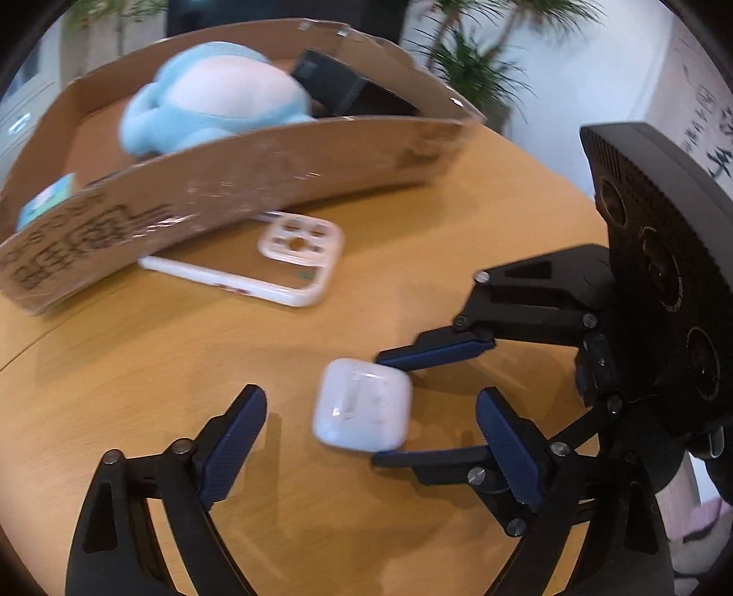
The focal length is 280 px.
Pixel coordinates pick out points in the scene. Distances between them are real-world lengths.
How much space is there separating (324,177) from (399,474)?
19.3 centimetres

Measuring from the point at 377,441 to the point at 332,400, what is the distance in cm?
2.7

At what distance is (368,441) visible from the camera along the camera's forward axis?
0.116 m

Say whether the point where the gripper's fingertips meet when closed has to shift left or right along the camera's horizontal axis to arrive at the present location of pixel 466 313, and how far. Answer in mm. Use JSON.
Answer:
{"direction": "right", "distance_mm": 47}

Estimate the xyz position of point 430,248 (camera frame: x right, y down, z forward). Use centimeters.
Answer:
(5.1, -5.0, 22.3)

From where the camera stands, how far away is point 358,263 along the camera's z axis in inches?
7.81

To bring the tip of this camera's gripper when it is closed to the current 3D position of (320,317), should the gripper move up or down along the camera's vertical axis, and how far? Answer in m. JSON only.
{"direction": "up", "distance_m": 0.031}

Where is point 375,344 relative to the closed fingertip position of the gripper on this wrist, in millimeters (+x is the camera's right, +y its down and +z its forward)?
(5, -15, 35)

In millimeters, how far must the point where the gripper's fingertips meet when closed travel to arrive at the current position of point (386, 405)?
14

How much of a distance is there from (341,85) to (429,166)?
0.111 meters

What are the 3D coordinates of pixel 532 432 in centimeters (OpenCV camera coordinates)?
(5.3, 3.9, 7.4)

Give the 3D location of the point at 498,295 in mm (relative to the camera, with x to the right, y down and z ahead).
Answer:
(64, -7, 129)

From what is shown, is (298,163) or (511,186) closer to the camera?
(298,163)

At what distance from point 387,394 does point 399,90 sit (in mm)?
351

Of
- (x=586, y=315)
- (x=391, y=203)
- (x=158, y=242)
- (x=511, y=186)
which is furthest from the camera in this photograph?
(x=511, y=186)

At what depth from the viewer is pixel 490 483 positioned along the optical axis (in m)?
0.082

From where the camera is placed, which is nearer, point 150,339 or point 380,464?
point 380,464

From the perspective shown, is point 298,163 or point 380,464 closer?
point 380,464

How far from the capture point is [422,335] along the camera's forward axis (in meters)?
0.138

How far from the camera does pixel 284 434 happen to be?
12.7 centimetres

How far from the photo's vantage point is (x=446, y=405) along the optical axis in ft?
0.494

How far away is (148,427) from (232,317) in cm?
8.4

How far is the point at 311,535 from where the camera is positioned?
0.330 ft

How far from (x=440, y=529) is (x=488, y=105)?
66.44 inches

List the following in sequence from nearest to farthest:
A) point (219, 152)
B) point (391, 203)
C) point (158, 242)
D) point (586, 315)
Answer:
point (586, 315) → point (219, 152) → point (158, 242) → point (391, 203)

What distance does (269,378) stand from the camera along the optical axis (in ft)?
0.464

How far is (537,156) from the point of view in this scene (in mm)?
1398
